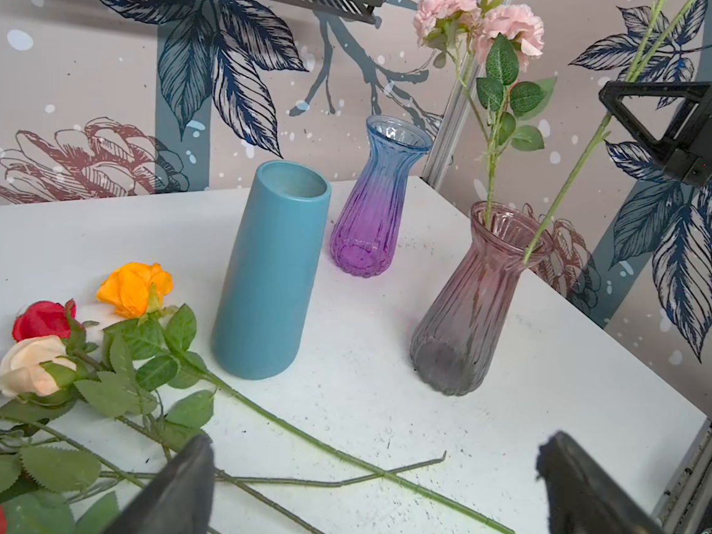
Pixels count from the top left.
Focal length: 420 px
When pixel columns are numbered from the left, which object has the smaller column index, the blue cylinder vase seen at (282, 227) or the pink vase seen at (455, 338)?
the blue cylinder vase
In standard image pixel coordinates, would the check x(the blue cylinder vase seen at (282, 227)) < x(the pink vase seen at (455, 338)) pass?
yes
